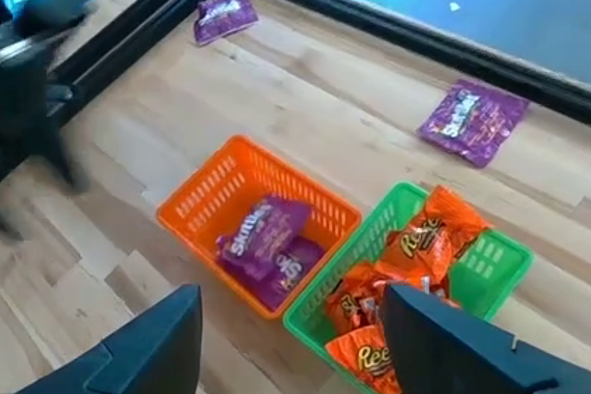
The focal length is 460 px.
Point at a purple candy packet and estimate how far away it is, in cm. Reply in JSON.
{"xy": [266, 232], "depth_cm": 40.7}
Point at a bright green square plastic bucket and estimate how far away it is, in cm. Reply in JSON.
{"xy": [488, 272], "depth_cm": 36.2}
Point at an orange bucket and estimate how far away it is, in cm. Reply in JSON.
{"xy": [203, 211], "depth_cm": 44.8}
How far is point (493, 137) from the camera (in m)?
0.430
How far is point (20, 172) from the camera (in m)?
0.564
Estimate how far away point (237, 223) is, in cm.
45.9
